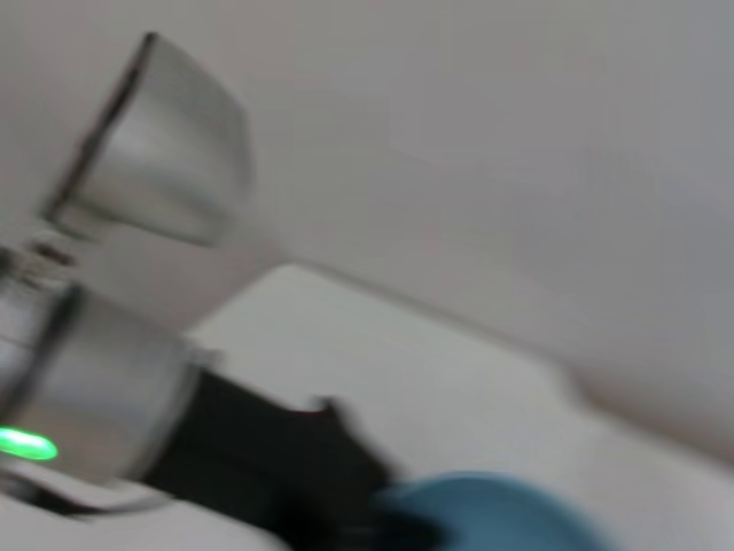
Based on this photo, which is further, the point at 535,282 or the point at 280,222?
the point at 280,222

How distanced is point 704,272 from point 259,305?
0.470 m

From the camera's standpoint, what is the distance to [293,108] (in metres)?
0.532

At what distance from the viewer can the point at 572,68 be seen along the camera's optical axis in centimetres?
33.0

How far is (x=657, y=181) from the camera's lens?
0.335m

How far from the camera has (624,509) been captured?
1.332 ft

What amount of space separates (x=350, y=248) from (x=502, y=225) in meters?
0.206

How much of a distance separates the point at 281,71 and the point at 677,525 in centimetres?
39.2

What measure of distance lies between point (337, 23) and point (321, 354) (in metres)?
0.292

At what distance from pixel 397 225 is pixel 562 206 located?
6.65 inches

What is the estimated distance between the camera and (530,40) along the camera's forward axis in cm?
33.8

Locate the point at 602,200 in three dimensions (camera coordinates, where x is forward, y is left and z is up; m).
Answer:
(0.368, -0.120, 0.040)

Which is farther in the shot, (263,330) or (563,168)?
(263,330)

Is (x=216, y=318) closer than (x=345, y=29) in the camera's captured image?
No

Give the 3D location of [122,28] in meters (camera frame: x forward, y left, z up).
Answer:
(0.634, 0.228, 0.225)

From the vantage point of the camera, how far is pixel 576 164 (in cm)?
36.5

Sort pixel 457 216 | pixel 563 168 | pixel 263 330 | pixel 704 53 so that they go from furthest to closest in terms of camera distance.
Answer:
1. pixel 263 330
2. pixel 457 216
3. pixel 563 168
4. pixel 704 53

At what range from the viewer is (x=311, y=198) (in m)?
0.606

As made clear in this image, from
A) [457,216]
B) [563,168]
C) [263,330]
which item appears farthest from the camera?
[263,330]

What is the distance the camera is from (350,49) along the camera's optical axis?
1.449 feet

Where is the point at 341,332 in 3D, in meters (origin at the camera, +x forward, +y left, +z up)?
(0.635, 0.031, -0.051)

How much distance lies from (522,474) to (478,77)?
0.249 m

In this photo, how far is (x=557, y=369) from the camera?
19.94 inches
